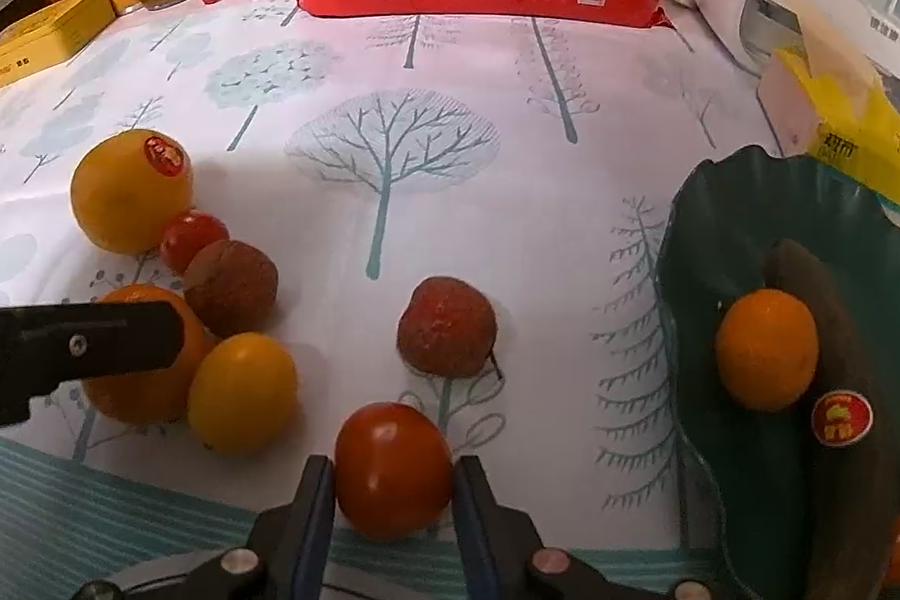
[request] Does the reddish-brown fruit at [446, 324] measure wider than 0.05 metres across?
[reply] No.
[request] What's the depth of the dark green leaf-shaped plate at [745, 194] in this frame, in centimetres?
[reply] Approximately 16.5 centimetres.
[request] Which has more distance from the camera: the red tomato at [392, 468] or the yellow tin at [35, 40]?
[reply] The yellow tin.
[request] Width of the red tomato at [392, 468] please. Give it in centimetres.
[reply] Approximately 2.9 centimetres.
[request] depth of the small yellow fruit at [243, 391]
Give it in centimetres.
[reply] Approximately 12.7 centimetres.
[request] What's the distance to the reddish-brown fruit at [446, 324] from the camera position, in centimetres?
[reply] Approximately 13.4 centimetres.
